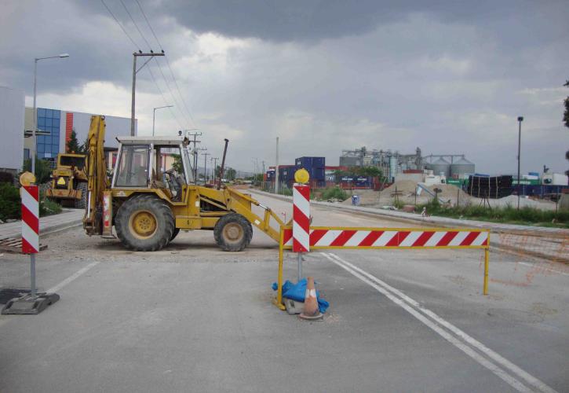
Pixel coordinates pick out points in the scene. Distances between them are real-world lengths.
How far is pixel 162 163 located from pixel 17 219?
8.17 m

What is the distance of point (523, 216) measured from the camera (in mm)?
24672

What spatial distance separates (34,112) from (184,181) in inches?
755

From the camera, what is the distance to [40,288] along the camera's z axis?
7.38 m

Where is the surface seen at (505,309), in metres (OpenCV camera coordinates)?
(3.15, 1.60, 6.84)

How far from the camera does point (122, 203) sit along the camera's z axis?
12.3 m

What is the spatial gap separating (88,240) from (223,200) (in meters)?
4.68

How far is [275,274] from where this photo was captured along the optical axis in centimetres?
910

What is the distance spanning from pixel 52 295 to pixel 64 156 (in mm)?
21886

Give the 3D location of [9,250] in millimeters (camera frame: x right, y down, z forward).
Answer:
(-6241, 1221, 10930)

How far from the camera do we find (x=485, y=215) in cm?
2662

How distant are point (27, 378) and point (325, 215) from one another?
948 inches

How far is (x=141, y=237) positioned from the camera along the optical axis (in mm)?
11695

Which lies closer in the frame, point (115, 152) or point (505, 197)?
point (115, 152)

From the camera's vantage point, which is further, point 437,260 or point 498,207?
point 498,207

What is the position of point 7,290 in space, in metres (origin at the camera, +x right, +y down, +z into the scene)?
(-4.18, 1.42, 7.27)

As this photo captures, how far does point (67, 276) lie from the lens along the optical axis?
8633 millimetres

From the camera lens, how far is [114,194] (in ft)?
39.2

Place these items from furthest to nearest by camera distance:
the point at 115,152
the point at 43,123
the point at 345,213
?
the point at 43,123 > the point at 345,213 > the point at 115,152

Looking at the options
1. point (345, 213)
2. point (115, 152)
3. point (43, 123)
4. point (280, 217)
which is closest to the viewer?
point (115, 152)

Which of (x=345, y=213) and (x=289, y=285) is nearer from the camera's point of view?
(x=289, y=285)

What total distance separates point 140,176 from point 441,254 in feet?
26.5

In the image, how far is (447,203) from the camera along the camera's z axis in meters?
31.2
